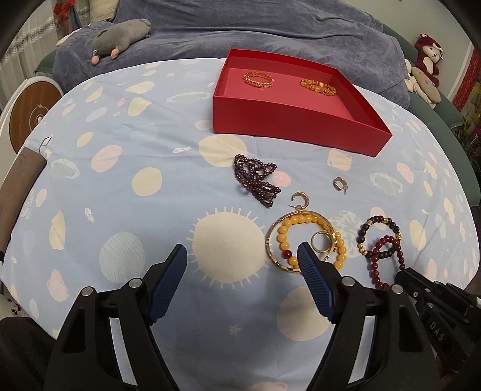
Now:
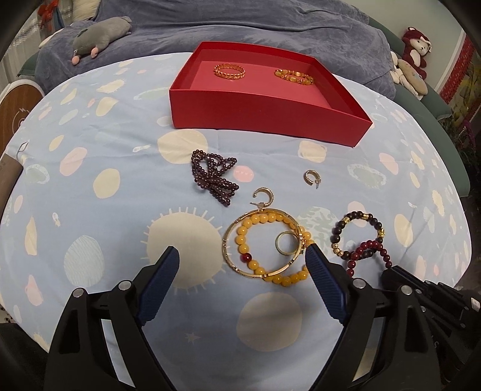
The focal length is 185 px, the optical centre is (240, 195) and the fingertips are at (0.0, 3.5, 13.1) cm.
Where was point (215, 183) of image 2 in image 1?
[259, 186]
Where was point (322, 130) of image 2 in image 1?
[347, 141]
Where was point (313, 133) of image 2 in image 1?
[339, 143]
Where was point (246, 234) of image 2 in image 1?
[287, 233]
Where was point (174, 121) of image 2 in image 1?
[214, 126]
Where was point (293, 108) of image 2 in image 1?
[325, 120]
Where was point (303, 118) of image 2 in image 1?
[332, 130]
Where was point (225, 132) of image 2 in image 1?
[261, 139]
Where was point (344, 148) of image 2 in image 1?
[366, 157]
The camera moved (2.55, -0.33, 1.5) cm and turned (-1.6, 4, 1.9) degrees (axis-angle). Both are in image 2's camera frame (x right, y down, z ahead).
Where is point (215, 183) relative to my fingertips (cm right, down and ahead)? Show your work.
Same point in image 1: (259, 186)
Lens distortion: small
Corrected for the turn = (259, 186) rotated by (1.6, -4, -1.9) degrees = (246, 180)
Shift in x = 246 - 215 = 31 px
Pixels from centre = 246 - 240 = 6 px
Depth = (focal length × move right - pixels from centre × move ahead) / shift = (185 × 2.55 - 6 × 1.5) / 31 = (471.75 - 9) / 31 = 462.75 / 31 = 14.9 cm
Right of the camera = (x - centre x) × depth / focal length = (215 - 240) × 14.9 / 185 = -2.0 cm
Down from the camera = (y - centre y) × depth / focal length = (183 - 195) × 14.9 / 185 = -1.0 cm
Offset = (right, down, depth) - fingertips = (-2.0, -1.0, 14.9) - (0.0, 3.5, 13.1) = (-2.0, -4.5, 1.8) cm
Between the fingers? no
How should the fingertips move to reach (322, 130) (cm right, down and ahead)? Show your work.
Same point in image 1: (347, 141)
Lens distortion: too large to triangulate
Estimated depth ≈ 19.8 cm
Right of the camera ≈ 9.8 cm
Down from the camera ≈ -7.8 cm
Offset = (right, down, depth) - fingertips = (9.8, -7.8, 19.8) - (0.0, 3.5, 13.1) = (9.8, -11.3, 6.7) cm
Between the fingers? no
